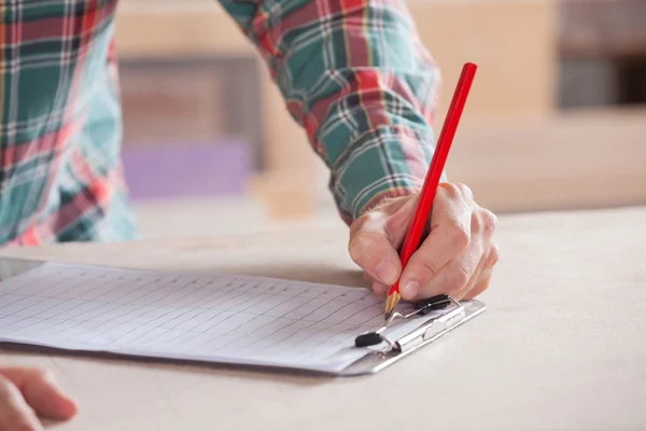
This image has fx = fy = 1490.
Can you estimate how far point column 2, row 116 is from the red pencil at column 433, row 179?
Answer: 45.4cm
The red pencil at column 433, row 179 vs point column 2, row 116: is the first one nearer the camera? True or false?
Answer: True
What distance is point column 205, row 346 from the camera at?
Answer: 82.2cm
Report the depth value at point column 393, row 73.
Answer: 110.4cm
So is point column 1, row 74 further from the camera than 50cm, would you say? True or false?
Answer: True
